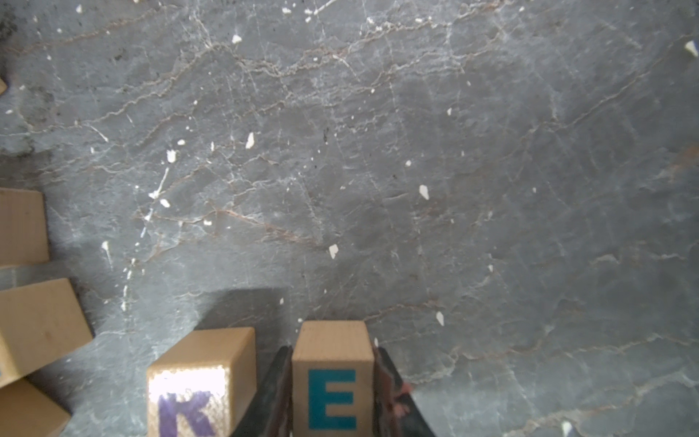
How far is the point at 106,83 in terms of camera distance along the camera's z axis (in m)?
0.112

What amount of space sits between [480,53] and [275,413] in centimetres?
15.8

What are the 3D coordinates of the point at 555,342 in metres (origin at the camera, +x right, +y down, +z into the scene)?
(0.106, 0.056, 0.118)

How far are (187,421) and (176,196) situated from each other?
0.272 feet

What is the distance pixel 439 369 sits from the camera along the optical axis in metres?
0.116

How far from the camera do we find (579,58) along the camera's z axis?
0.391ft

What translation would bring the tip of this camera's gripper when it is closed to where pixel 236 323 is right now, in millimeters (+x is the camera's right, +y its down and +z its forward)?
(-48, -6, 18)

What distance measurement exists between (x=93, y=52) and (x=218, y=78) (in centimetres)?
5.7

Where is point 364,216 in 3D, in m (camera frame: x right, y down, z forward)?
(0.012, -0.001, 0.116)

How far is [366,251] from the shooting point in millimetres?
116

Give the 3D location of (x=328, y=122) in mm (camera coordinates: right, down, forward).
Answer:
(-4, -42, 115)

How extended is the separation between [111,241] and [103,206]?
1.5cm

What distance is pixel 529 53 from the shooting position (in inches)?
4.66

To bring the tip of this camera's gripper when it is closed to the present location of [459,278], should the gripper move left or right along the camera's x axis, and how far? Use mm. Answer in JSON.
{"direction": "right", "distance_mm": 58}

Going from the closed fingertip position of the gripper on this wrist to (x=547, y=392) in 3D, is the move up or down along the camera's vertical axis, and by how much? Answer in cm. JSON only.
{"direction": "down", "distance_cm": 2.8}

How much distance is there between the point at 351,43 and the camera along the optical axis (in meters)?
0.116

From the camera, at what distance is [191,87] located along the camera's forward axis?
0.113 m

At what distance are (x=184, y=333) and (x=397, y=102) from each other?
141 mm

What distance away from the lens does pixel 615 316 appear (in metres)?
0.119

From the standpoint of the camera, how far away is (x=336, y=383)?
0.270 feet

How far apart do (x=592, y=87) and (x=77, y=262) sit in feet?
0.837

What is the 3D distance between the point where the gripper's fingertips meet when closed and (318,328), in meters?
0.015
